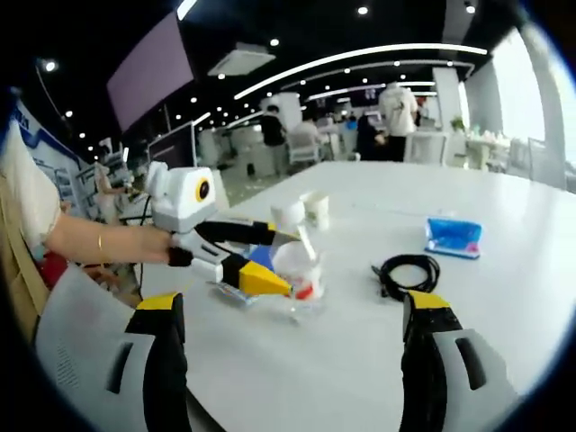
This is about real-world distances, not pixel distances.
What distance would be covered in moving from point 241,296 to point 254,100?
218.72 inches

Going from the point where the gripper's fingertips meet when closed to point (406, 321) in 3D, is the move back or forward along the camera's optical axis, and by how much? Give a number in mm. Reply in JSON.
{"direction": "back", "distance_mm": 51}

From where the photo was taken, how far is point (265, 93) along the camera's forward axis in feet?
15.079

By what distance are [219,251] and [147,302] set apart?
10.4 centimetres

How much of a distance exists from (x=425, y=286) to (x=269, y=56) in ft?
11.796

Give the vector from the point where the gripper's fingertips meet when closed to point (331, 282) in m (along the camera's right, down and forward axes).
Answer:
(0.054, 0.059, 0.167)

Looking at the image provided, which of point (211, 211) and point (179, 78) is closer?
point (211, 211)

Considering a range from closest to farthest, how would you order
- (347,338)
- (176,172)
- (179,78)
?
(176,172) → (347,338) → (179,78)

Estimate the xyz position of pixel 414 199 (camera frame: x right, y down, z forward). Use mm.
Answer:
(369, -39, 490)

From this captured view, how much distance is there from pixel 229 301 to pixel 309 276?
187 mm

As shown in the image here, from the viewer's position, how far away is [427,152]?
1.251 metres

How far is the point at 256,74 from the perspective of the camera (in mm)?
3665

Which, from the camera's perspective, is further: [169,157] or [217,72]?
[217,72]

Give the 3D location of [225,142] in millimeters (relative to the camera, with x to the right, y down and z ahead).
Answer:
(-1828, -1926, 4801)

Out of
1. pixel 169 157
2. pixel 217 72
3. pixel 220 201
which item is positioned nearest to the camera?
pixel 169 157

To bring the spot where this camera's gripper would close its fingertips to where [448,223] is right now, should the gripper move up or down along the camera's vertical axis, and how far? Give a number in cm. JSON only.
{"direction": "up", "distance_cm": 3.3}

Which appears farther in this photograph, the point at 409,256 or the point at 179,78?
the point at 179,78

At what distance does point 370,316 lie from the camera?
0.216m

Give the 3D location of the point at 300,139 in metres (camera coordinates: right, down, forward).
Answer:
(0.136, -1.183, 2.960)

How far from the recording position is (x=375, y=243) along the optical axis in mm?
359

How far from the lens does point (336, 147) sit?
3534 millimetres

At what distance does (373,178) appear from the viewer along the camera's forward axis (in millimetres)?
729

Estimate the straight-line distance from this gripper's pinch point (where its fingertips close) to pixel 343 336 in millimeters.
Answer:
136

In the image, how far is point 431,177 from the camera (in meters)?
0.622

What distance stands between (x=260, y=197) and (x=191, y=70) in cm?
56.7

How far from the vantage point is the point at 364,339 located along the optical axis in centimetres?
18.6

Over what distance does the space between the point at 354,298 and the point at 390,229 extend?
210 mm
